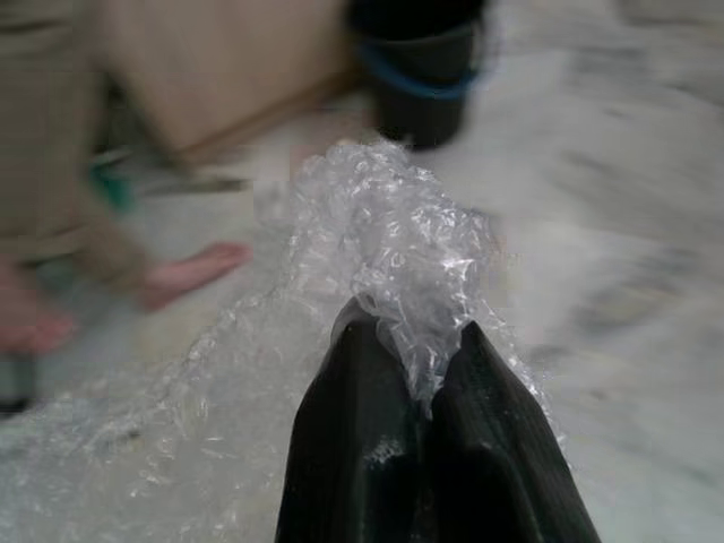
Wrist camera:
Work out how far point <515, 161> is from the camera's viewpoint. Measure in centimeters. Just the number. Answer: 99.4
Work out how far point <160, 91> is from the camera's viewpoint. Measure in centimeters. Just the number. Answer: 95.1
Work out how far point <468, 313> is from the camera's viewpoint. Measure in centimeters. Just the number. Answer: 7.4
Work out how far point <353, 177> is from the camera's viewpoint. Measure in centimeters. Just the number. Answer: 11.8
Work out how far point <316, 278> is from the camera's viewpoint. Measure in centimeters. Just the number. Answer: 11.4
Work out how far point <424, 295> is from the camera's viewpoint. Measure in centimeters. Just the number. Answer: 7.4
